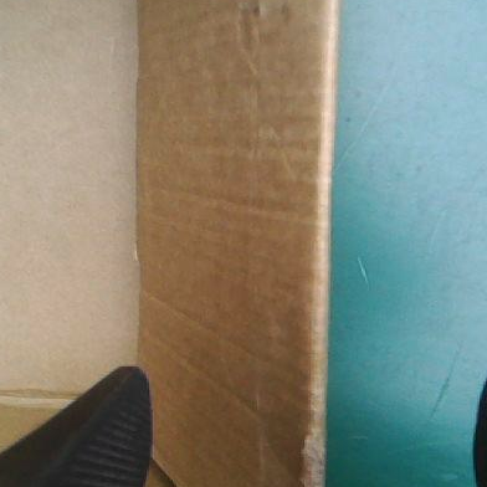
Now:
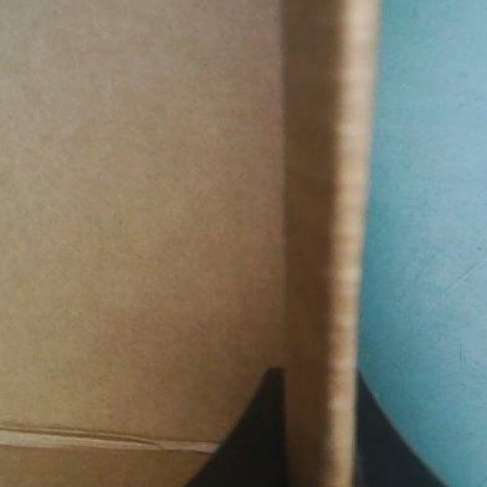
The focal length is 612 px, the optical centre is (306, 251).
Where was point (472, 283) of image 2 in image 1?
[353, 172]
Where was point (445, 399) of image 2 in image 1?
[358, 332]
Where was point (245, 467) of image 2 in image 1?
on the gripper
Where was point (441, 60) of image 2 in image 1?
out of view
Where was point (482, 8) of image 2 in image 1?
out of view
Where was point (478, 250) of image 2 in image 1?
[349, 122]
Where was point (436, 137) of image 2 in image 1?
out of view
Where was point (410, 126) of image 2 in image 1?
out of view
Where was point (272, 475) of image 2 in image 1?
on the gripper
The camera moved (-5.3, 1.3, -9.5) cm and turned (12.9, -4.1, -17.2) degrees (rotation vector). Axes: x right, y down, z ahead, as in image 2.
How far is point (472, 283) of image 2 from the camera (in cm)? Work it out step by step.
In image 1: (353, 172)
Lens distortion: small
Without the rotation = (353, 172) rotated by (-12.9, 4.1, 17.2) degrees = (398, 333)
Shift in x = 398 - 472 = -74 px
Pixels from centre = 398 - 306 = 92 px
Depth = (focal length * move right - pixels from centre * move ahead) / shift = (612 * (-5.3) - 92 * (-9.5)) / (-74) = (-3243.6 - (-874)) / (-74) = -2369.6 / (-74) = 32.0 cm
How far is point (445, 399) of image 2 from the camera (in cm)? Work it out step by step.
In image 1: (358, 332)
Lens distortion: small
Without the rotation = (358, 332) rotated by (-12.9, 4.1, 17.2) degrees = (357, 498)
Shift in y = 498 - 399 = 99 px
Pixels from centre = 498 - 251 = 247 px
Depth = (focal length * move down - pixels from centre * move ahead) / shift = (612 * 1.3 - 247 * (-9.5)) / 99 = (795.6 - (-2346.5)) / 99 = 3142.1 / 99 = 31.7 cm
